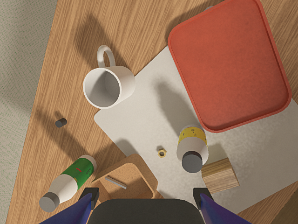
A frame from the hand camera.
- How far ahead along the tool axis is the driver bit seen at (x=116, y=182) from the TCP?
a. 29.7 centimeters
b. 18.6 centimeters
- a
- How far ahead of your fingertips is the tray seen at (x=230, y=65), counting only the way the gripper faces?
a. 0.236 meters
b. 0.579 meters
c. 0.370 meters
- a
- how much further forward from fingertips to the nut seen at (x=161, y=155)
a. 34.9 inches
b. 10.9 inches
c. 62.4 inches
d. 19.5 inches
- b
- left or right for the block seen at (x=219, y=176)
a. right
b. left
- a
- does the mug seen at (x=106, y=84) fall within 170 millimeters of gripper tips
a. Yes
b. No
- b
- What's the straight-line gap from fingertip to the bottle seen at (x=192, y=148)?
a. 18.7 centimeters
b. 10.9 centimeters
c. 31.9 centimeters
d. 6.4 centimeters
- a
